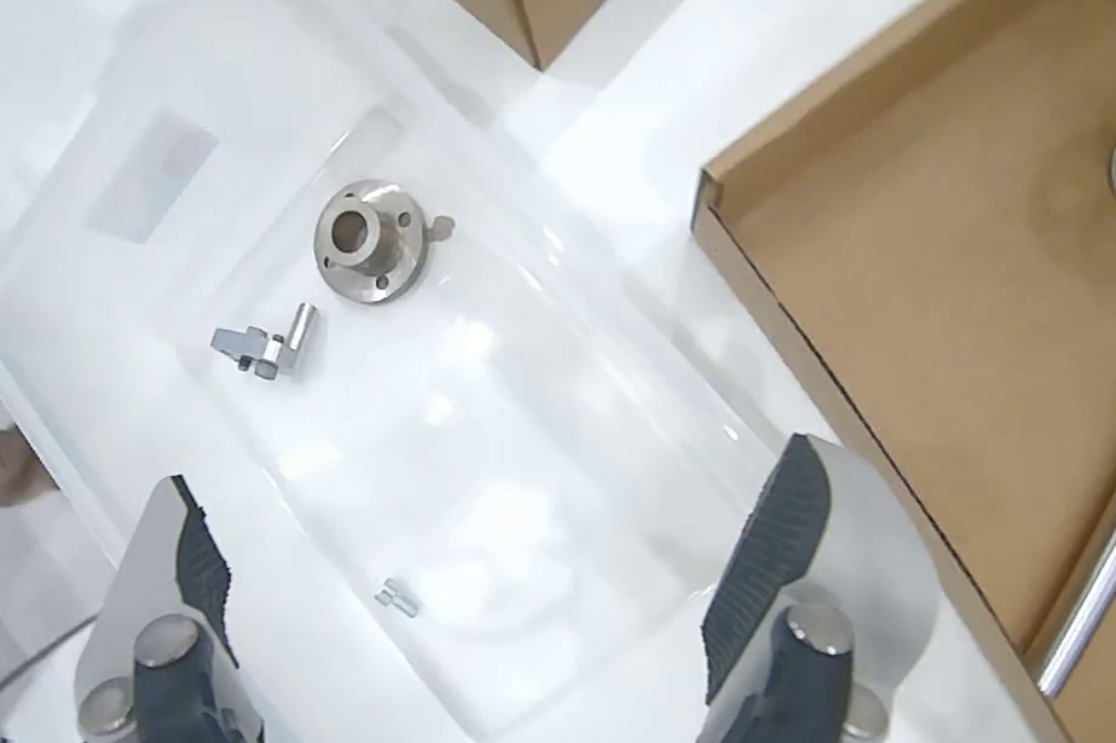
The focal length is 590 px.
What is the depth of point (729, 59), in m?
0.23
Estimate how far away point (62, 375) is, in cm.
31.0
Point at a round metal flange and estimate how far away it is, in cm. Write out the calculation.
Pixel: (370, 233)
Endpoints: (370, 180), (370, 303)
Apparent size = 303 - 180 = 123 px
True size: about 5.9 cm
Depth = focal length * true size / apparent size = 590 * 5.9 / 123 = 28.3 cm
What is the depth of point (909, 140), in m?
0.21
